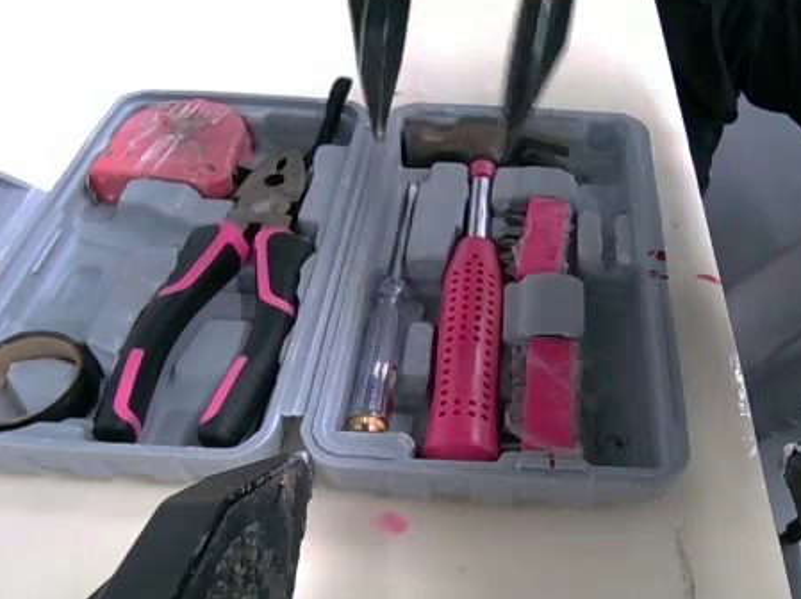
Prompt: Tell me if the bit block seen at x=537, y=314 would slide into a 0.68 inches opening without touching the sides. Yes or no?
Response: no

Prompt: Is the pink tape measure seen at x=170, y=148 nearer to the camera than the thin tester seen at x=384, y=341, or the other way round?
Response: the thin tester

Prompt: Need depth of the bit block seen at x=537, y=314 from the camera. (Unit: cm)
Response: about 24.5 centimetres

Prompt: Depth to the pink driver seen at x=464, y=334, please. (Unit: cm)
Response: about 23.6 centimetres

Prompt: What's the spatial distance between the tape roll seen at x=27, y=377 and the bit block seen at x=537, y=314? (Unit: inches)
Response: about 6.5 inches

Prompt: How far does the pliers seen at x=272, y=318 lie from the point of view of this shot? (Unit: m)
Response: about 0.238 metres

